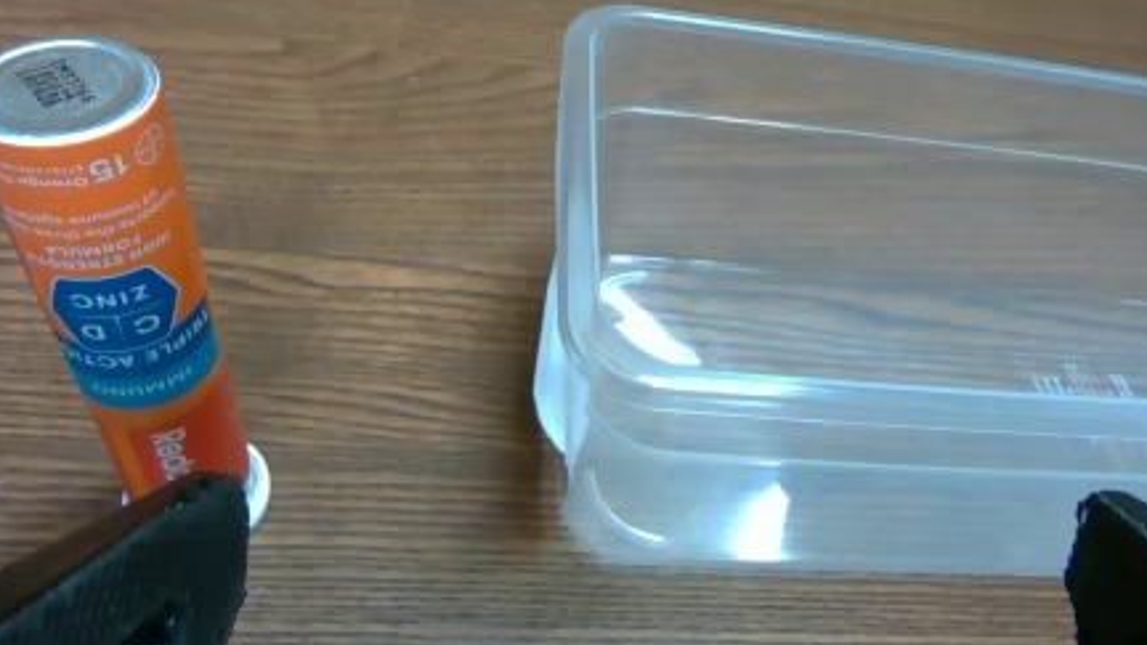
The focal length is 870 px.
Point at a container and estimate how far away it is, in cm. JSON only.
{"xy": [946, 266], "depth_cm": 32.3}
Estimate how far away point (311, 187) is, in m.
0.31
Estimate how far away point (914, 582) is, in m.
0.25
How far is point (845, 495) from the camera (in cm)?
20.9
